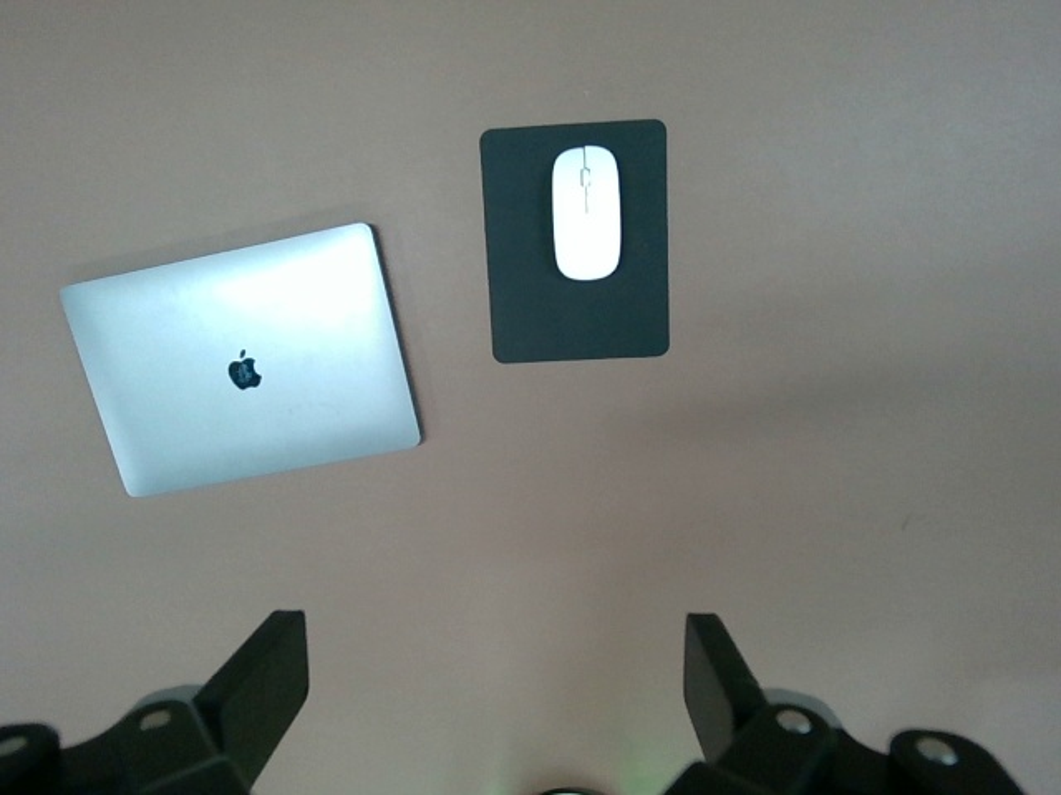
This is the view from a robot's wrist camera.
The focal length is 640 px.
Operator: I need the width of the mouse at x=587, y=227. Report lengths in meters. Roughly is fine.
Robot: Close to 0.06m.
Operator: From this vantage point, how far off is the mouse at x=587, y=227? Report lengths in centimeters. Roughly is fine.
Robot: About 56cm.
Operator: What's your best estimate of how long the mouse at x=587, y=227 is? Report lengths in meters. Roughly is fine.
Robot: Probably 0.11m.
